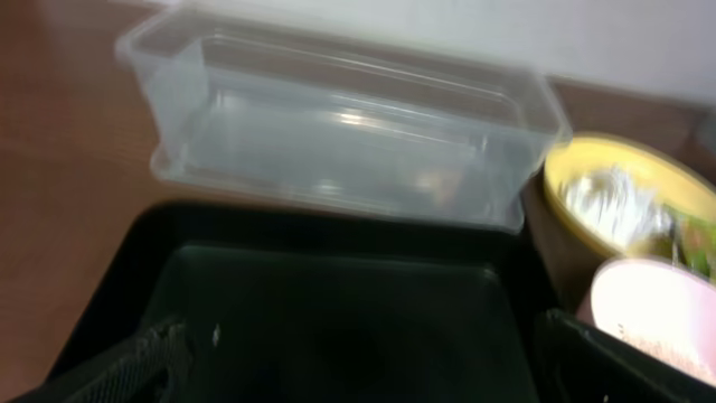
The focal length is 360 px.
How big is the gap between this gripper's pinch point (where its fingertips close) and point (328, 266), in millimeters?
172

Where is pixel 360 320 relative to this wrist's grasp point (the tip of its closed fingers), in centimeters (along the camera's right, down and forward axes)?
(0.1, 4.4, 14.4)

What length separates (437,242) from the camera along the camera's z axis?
272mm

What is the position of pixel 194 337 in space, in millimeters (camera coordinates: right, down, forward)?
(-100, 81, 217)

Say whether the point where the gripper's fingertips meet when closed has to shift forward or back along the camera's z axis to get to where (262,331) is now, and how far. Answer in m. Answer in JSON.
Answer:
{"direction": "forward", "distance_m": 0.130}

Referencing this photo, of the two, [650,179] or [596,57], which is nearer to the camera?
[650,179]

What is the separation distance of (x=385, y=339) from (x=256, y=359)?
0.080m

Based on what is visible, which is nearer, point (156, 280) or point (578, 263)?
point (156, 280)

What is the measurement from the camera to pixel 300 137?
272 millimetres

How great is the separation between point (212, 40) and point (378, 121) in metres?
0.203

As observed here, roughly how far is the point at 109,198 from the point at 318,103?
7.30 inches

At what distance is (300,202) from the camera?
30.7cm

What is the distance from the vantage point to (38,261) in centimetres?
24.0

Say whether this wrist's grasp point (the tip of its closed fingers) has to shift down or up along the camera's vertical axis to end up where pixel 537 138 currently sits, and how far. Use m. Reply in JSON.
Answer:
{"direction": "up", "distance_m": 0.076}

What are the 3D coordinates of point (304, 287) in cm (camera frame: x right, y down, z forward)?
(-3.9, 5.8, 25.1)

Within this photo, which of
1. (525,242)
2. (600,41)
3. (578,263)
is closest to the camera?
(525,242)

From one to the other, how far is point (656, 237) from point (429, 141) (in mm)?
238

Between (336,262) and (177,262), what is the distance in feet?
0.361

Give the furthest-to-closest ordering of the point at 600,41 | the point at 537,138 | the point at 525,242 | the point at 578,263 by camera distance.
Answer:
the point at 600,41 → the point at 578,263 → the point at 525,242 → the point at 537,138

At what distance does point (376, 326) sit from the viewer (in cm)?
23.9

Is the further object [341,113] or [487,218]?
[487,218]

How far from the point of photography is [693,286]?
0.840 feet

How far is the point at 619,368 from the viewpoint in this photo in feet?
0.217

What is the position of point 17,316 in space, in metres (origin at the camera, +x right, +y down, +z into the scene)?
(-0.204, 0.068, 0.214)

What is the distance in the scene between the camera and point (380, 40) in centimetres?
55.3

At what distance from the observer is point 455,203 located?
0.308 metres

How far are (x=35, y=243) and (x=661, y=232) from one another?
500 mm
